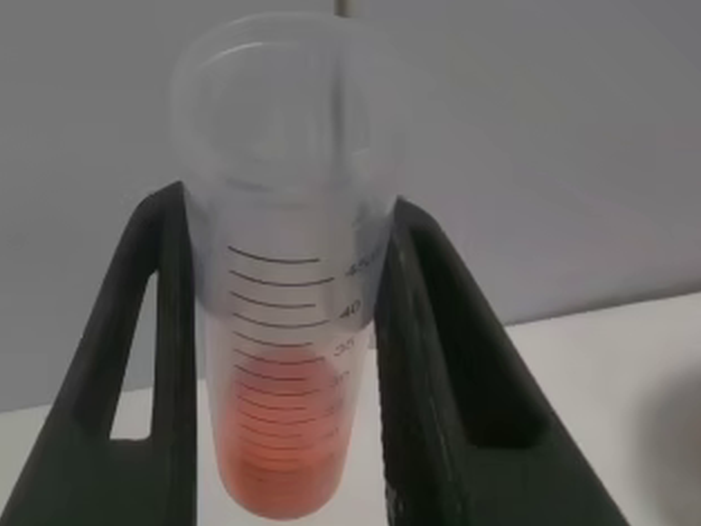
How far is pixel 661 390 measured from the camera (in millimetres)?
434

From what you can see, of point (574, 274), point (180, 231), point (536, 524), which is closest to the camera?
point (536, 524)

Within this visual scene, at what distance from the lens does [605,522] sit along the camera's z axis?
7.5 cm

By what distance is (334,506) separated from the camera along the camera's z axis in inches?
14.96

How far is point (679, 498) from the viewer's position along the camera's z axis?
1.272 feet

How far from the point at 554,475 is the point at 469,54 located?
0.280 m

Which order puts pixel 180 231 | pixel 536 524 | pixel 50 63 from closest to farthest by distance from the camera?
pixel 536 524 → pixel 180 231 → pixel 50 63

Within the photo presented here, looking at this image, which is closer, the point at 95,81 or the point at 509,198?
the point at 95,81

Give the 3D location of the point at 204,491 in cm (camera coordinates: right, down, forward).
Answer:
(-7.8, 12.2, 38.3)

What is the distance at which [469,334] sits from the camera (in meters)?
0.097

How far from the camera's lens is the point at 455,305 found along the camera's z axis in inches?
3.96

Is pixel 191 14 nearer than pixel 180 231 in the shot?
No

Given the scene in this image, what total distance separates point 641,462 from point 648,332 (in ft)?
0.298

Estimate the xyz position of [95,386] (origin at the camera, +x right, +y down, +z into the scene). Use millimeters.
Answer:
(-30, 14, 81)

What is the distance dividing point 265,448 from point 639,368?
35.4 cm

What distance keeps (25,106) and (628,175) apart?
0.995ft

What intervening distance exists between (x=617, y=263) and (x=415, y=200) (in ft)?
0.462

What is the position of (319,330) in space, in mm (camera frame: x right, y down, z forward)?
(-6, 11, 120)

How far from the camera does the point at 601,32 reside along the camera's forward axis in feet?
1.126

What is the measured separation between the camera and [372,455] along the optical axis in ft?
1.319

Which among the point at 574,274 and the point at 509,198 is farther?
the point at 574,274

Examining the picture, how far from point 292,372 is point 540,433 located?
51 millimetres

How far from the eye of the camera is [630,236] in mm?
438
